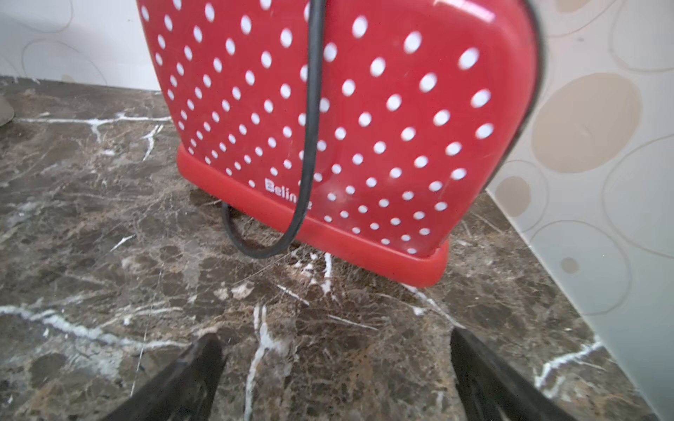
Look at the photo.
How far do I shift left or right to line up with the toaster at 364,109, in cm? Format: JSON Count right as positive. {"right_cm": 1.4}
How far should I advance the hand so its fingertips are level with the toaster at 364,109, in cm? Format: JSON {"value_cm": 7.0}
